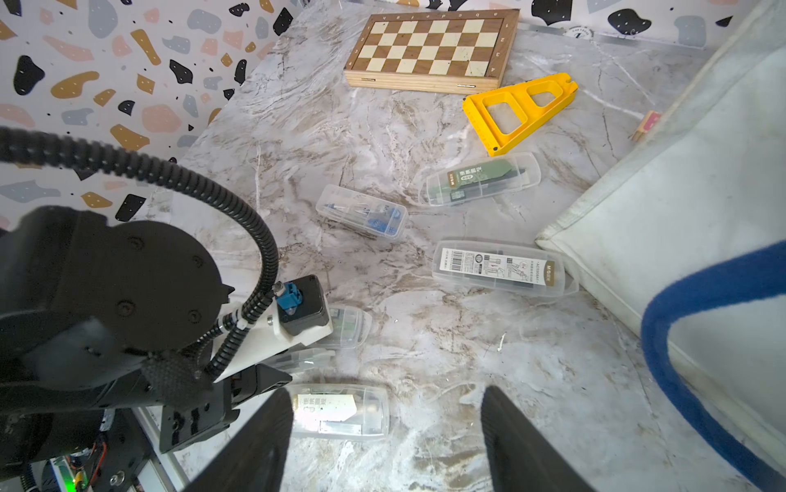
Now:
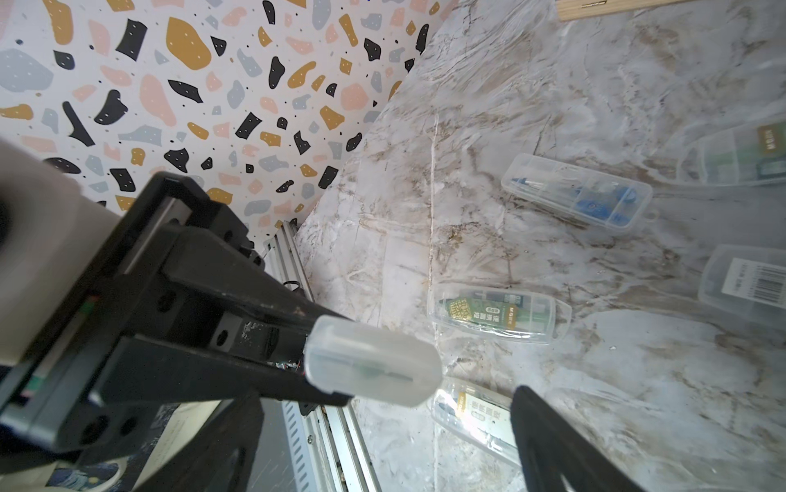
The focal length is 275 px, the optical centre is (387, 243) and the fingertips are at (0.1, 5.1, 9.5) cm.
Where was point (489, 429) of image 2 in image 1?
[319, 416]
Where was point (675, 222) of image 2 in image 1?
[421, 229]
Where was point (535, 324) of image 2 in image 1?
[347, 331]
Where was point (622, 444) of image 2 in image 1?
[405, 385]
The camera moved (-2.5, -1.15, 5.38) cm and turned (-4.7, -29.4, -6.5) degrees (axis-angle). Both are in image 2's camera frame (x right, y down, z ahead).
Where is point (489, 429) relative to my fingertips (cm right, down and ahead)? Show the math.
In image 1: (319, 416)
Lens distortion: small
Corrected for the turn = (319, 416) rotated by (4.7, 29.4, 6.5) degrees = (446, 384)
Shift in y = 384 - 429 = -45 px
Pixels from centre = 384 - 243 = 141 px
Depth = (focal length * move down - pixels from centre * move ahead) / shift = (275 * (-1.15) - 141 * 5.38) / (-45) = (-316.25 - 758.58) / (-45) = -1074.83 / (-45) = 23.9 cm
Right of the camera: about 9.0 cm
Down from the camera: about 15.0 cm
From the fingertips = (right, down, depth) - fingertips = (9.0, 15.0, 23.9) - (0.1, 5.1, 9.5) = (8.9, 9.9, 14.4) cm
Between the fingers? no
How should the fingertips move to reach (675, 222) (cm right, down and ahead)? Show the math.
In image 1: (421, 229)
Lens distortion: small
Corrected for the turn = (421, 229) rotated by (4.7, 29.4, 6.5) degrees = (594, 214)
Shift in x = 594 - 675 = -81 px
Pixels from centre = 594 - 387 = 207 px
Depth = (focal length * move right - pixels from centre * move ahead) / shift = (275 * (-2.5) - 207 * 5.38) / (-81) = (-687.5 - 1113.66) / (-81) = -1801.16 / (-81) = 22.2 cm
Right of the camera = (x - centre x) * depth / focal length = (675 - 387) * 22.2 / 275 = 23.2 cm
Down from the camera = (y - centre y) * depth / focal length = (222 - 243) * 22.2 / 275 = -1.7 cm
From the fingertips = (right, down, depth) - fingertips = (23.2, -1.7, 22.2) - (0.1, 5.1, 9.5) = (23.1, -6.8, 12.7) cm
Between the fingers? no
